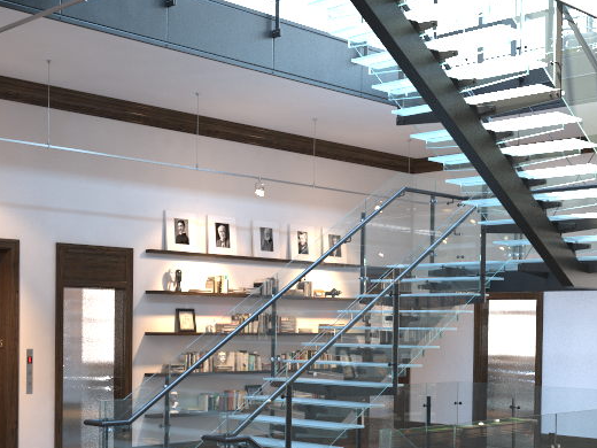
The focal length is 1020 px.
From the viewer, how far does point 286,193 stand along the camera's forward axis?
47.0ft

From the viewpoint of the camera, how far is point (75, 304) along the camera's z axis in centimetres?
1175

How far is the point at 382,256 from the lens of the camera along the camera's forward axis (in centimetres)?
1196

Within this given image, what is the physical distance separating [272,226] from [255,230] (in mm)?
349

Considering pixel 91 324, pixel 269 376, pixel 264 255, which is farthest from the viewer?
pixel 264 255

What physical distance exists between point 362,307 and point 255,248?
15.2ft

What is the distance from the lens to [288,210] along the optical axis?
564 inches

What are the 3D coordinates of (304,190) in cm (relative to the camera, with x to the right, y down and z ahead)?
(8, -47, 1460)

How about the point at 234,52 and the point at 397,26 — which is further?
the point at 234,52

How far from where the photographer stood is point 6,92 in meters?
11.0

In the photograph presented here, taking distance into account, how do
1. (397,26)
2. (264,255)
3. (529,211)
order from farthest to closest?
(264,255) > (529,211) > (397,26)

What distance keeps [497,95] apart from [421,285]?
1.99 metres

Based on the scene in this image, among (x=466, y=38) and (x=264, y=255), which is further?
(x=264, y=255)

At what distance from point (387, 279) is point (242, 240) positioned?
438cm

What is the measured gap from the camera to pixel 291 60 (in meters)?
11.1

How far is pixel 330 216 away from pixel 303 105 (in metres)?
2.94

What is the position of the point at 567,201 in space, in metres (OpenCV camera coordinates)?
(2.48, -0.19, 9.82)

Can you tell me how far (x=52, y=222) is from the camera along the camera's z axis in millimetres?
11370

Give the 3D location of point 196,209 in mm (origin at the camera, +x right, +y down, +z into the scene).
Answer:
(-1296, -184, 13036)

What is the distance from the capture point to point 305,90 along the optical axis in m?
11.6

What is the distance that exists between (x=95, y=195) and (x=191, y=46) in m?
2.63

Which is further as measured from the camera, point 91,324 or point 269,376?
point 91,324

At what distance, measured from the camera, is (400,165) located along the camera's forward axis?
16214mm
